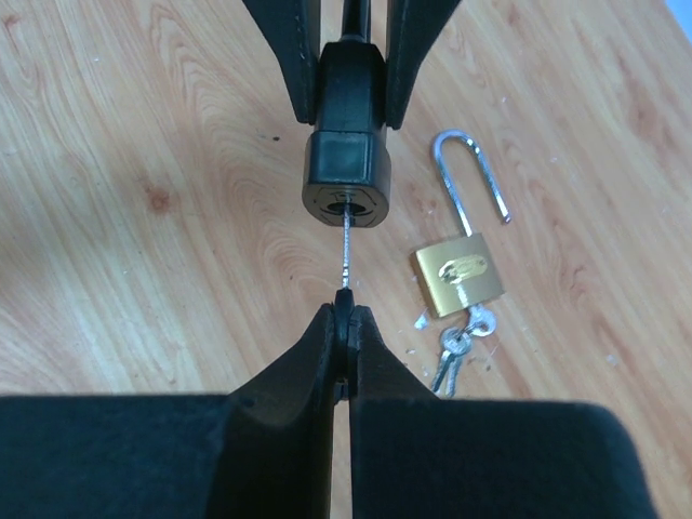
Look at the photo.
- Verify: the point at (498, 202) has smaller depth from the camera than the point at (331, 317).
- no
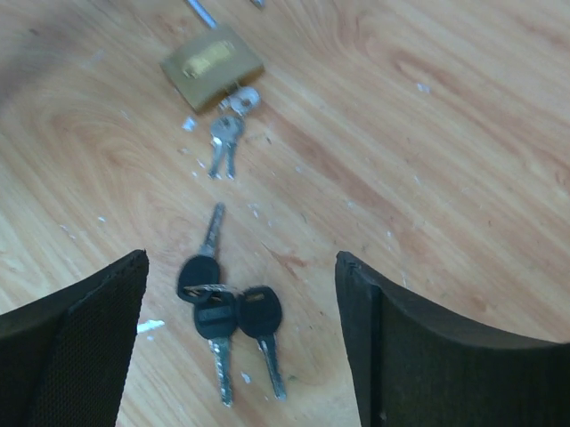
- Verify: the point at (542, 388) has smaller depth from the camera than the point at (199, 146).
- yes
